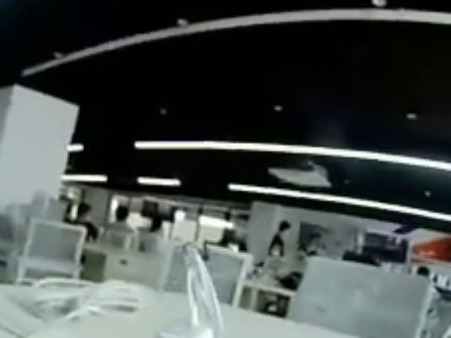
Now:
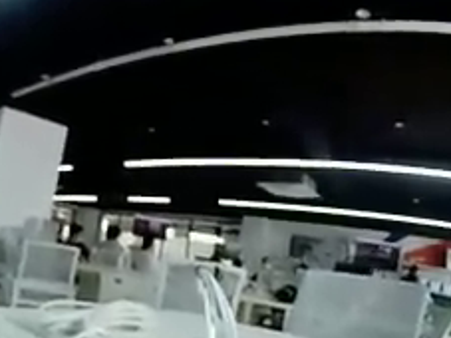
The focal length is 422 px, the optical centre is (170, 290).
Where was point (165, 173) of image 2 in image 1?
[176, 156]
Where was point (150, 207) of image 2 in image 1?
[159, 189]
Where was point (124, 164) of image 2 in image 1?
[135, 144]
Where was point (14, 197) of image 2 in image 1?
[23, 176]
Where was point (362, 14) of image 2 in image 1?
[378, 3]
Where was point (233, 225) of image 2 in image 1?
[243, 210]
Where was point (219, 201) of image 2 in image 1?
[229, 186]
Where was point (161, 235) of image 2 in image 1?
[171, 218]
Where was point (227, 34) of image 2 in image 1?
[241, 18]
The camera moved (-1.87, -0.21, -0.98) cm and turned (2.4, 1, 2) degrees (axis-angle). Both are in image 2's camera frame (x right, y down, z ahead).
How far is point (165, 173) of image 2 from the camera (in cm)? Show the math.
Match in image 1: (176, 156)
Lens distortion: too large to triangulate
Estimated depth: about 495.2 cm
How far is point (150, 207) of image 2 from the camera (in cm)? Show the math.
Match in image 1: (159, 189)
Lens distortion: small
Without the rotation = (159, 189) rotated by (-2.4, -1, -2) degrees = (149, 208)
Shift in x = 149 - 150 = -1 px, too small to triangulate
Estimated depth: about 522.4 cm
